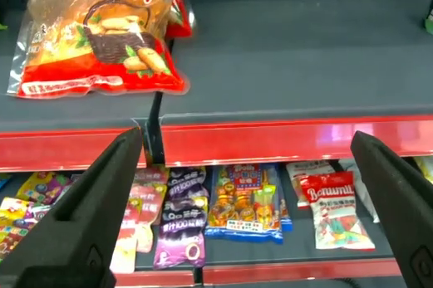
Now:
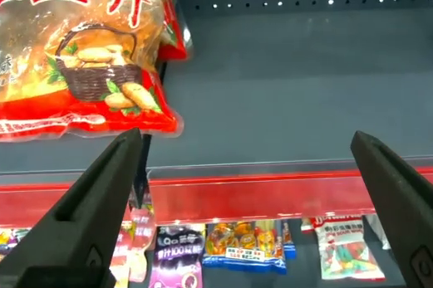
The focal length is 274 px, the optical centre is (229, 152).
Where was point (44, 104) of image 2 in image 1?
[72, 66]
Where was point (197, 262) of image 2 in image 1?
[200, 234]
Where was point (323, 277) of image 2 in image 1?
[317, 247]
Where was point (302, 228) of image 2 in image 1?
[298, 204]
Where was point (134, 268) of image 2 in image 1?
[141, 240]
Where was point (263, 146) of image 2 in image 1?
[257, 100]
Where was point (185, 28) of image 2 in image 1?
[190, 11]
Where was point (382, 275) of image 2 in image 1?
[372, 246]
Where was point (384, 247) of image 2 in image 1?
[374, 221]
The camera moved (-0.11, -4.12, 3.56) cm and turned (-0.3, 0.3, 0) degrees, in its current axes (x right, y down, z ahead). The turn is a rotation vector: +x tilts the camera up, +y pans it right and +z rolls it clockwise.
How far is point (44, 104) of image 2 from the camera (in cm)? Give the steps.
Match in image 1: (72, 66)
Lens distortion: small
With the camera's turn undone = (72, 66) rotated by (0.3, -0.3, 0) degrees = (70, 64)
Parallax in y = 64 − 104 = -40 px
Pixels from centre = 64 − 152 = -88 px
Depth = (focal length × move down − pixels from centre × move ahead) ÷ parallax = (274 × (-4.12) − (-88) × 3.56) ÷ (-40) = (-1128.88 − (-313.28)) ÷ (-40) = -815.6 ÷ (-40) = 20.4 cm
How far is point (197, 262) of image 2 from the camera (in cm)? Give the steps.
Match in image 1: (200, 234)
Lens distortion: small
With the camera's turn undone = (200, 234) rotated by (0.3, -0.3, 0) degrees = (199, 232)
Parallax in y = 232 − 262 = -30 px
Pixels from centre = 232 − 152 = 80 px
Depth = (focal length × move down − pixels from centre × move ahead) ÷ parallax = (274 × (-4.12) − 80 × 3.56) ÷ (-30) = (-1128.88 − 284.8) ÷ (-30) = -1413.68 ÷ (-30) = 47.1 cm
